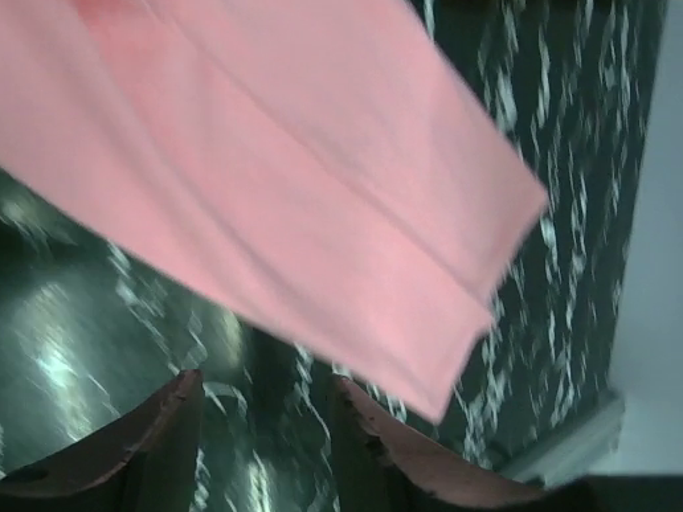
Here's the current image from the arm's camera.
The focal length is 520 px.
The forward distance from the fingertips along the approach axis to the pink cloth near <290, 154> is 17.7 cm.
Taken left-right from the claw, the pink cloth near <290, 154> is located 1.2 cm right.
